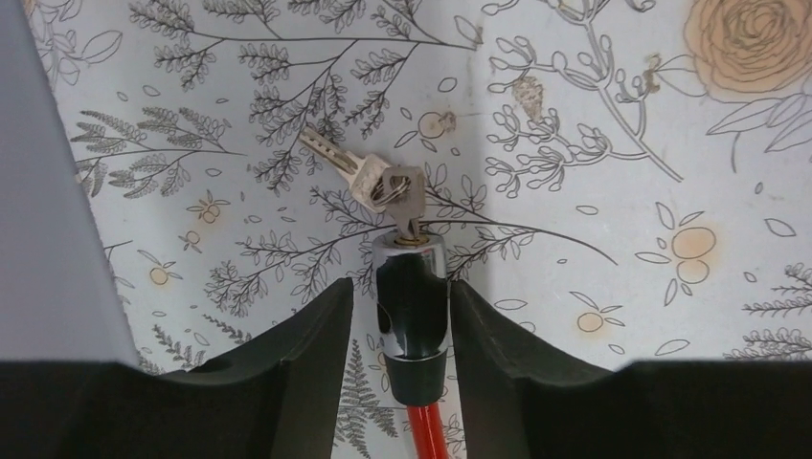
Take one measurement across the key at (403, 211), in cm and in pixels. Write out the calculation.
Real size ~ 2.4 cm
Endpoints: (402, 166), (405, 241)
Size in the image = sqrt((405 - 402)**2 + (241 - 166)**2) = 75 px
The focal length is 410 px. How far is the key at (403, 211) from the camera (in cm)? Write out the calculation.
Distance = focal length * real size / size in the image = 410 * 2.4 / 75 = 13.1 cm
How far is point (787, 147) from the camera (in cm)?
12.1
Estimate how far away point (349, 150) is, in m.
0.146
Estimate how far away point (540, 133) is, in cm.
13.2
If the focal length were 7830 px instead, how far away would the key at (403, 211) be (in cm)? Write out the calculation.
Distance = focal length * real size / size in the image = 7830 * 2.4 / 75 = 250.6 cm
